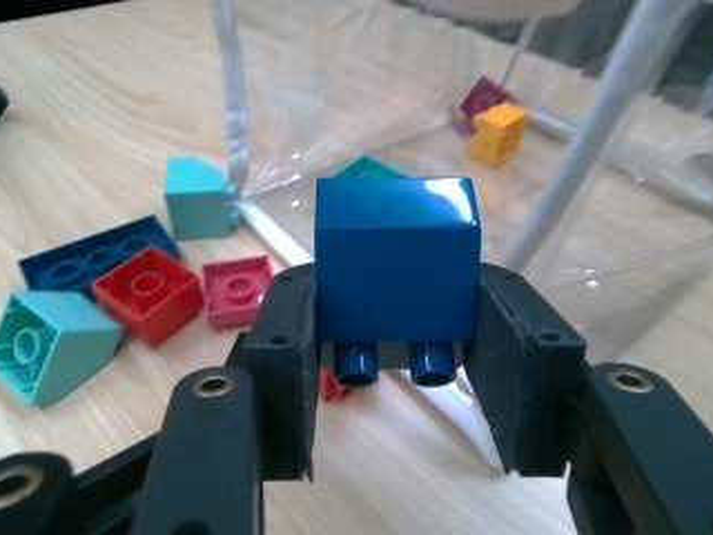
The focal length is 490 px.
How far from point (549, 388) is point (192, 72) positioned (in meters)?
0.406

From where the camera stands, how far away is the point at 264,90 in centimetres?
24.2

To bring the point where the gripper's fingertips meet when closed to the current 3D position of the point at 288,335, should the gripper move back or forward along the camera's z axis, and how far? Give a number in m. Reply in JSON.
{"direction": "back", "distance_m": 0.037}

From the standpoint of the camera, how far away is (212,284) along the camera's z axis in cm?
22.2

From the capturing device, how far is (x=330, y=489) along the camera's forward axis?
171 millimetres

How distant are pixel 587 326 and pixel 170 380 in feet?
0.629

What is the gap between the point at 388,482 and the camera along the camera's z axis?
0.571 feet

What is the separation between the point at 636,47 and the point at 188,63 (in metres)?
0.393

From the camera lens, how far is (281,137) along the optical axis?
26.8 cm

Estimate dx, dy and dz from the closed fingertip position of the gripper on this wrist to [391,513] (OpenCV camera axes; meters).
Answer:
(0.004, 0.078, 0.054)

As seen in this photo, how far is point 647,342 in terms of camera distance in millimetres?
230

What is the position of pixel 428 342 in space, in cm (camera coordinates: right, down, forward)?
(1.4, 1.5, 9.8)

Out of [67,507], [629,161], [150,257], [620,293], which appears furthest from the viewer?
[629,161]

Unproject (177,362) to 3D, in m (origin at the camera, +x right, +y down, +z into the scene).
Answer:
(-0.075, 0.040, 0.202)

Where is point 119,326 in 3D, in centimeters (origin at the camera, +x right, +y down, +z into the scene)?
(-9.8, 2.4, 19.8)

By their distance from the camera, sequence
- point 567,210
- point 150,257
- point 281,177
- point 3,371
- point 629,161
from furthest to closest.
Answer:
point 629,161 > point 281,177 > point 150,257 > point 3,371 > point 567,210

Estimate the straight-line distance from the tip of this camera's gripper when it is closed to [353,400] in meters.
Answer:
0.097

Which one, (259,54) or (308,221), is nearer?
(259,54)

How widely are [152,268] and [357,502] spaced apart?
0.436 ft

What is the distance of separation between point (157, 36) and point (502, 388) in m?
0.483

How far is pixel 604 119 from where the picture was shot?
0.109 metres

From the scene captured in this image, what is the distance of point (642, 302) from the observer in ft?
0.817

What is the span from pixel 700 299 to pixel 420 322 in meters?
0.231

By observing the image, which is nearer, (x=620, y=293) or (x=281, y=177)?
(x=620, y=293)

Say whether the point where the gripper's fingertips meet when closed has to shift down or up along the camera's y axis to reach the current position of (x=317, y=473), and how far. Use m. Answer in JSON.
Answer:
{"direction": "down", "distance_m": 0.068}

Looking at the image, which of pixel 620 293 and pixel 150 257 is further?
pixel 620 293

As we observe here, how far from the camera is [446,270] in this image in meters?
0.095
